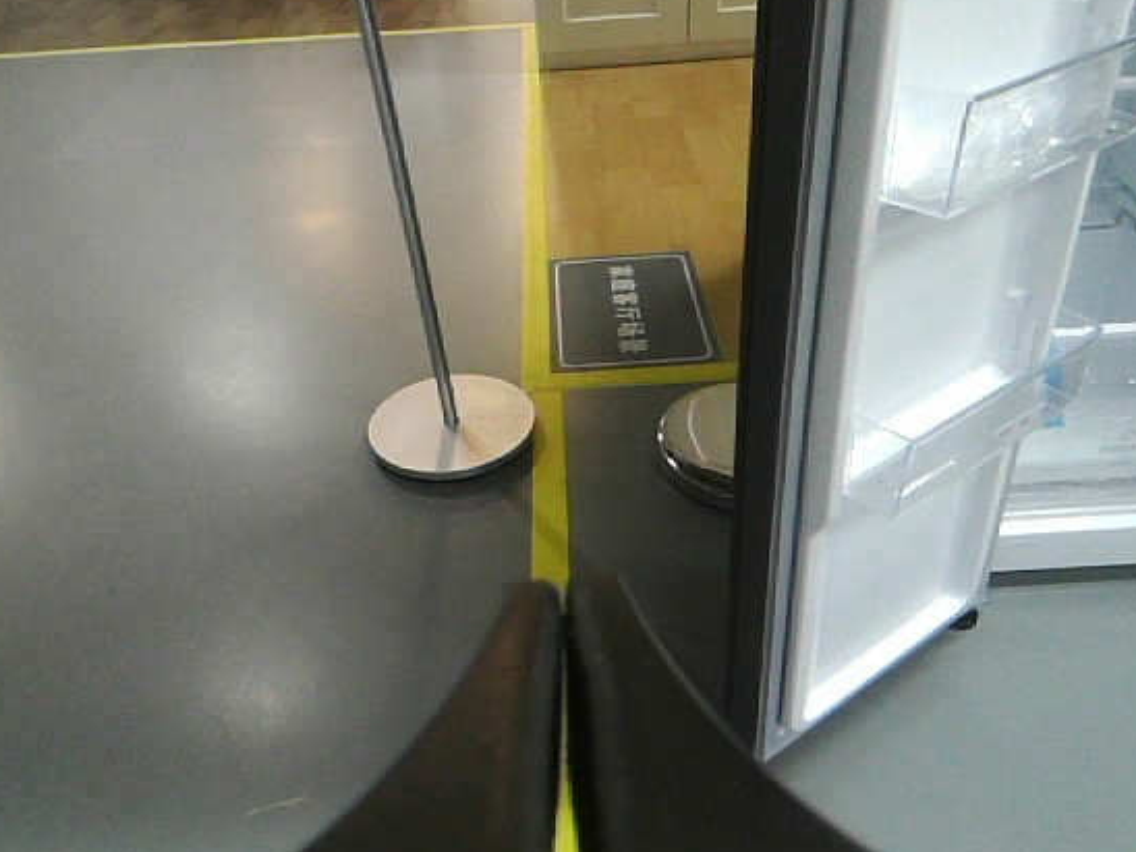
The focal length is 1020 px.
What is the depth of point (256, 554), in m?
1.49
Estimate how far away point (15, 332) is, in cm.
210.4
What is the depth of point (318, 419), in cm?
176.2
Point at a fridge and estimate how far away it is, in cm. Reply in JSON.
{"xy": [996, 338], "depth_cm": 96.3}
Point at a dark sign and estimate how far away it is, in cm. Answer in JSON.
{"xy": [622, 309], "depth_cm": 200.8}
